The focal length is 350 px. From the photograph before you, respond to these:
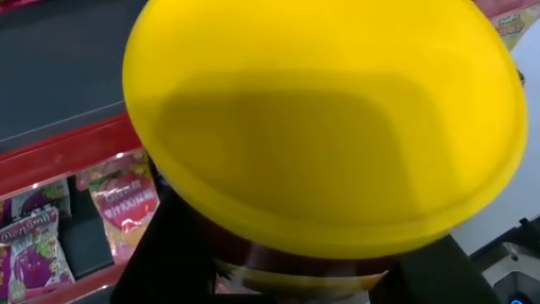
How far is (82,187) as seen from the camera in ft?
2.160

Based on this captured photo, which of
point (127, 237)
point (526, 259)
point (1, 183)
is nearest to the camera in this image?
point (1, 183)

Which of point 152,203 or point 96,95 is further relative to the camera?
point 152,203

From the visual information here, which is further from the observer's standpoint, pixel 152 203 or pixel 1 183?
pixel 152 203

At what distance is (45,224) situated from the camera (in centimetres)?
60.6

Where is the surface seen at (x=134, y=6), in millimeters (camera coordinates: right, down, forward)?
(-142, -152, 353)

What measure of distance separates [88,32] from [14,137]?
0.126 meters

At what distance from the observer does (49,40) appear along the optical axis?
322 millimetres

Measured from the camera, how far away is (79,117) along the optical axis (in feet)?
0.910

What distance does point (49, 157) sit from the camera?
27.2 cm

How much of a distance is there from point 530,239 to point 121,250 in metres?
0.628

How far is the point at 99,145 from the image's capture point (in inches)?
11.24

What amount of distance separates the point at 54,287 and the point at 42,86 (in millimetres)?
447

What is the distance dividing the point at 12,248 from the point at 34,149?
45.1cm

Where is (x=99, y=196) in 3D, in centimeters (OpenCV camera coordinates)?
(-31.9, 8.3, 63.5)

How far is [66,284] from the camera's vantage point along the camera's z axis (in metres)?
0.591

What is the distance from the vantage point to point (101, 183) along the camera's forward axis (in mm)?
643

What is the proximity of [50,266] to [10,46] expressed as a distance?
1.398ft

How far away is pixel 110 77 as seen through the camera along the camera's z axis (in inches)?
11.87

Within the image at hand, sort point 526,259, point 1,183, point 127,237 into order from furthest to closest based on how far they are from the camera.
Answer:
point 127,237 → point 526,259 → point 1,183

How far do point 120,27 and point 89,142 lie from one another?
0.426 ft

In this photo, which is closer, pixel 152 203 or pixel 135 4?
pixel 135 4

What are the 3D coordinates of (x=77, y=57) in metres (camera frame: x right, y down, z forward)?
(-0.178, -0.087, 0.312)
